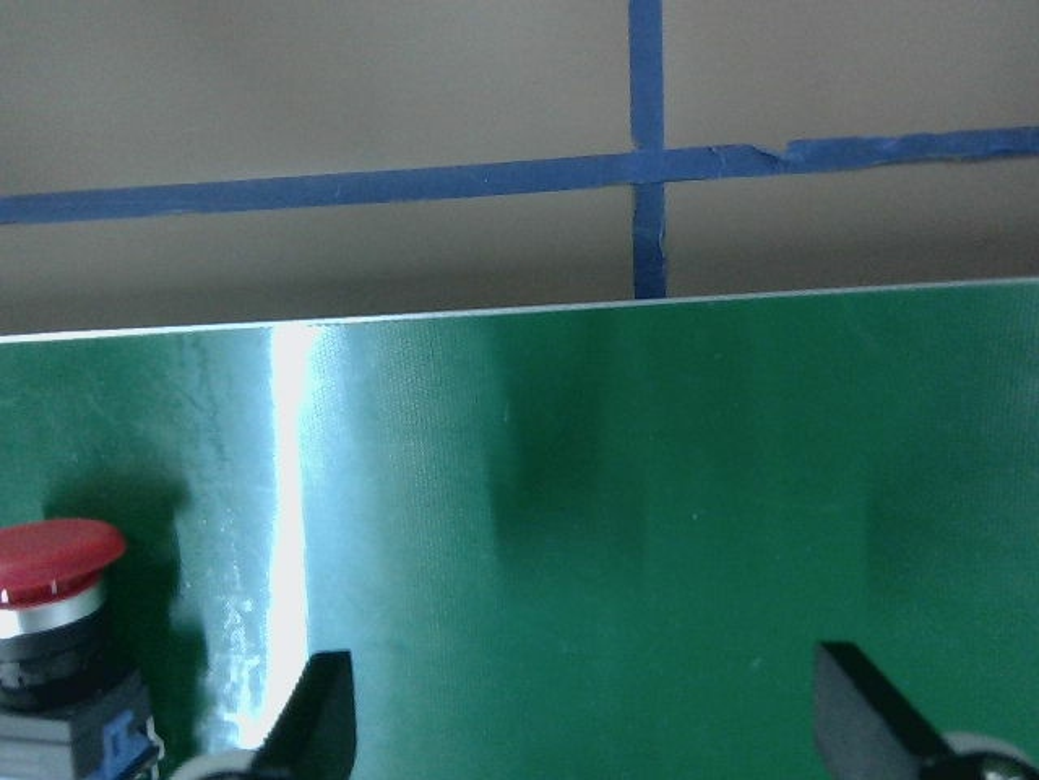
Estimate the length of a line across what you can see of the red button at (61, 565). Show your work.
Physical size ≈ 2.0 cm
Endpoints: (54, 520), (66, 597)
Size in the image = √((66 - 54)² + (597 - 520)²) = 78 px
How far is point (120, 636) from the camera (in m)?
0.196
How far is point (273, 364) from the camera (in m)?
0.183
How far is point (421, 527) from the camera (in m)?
0.184
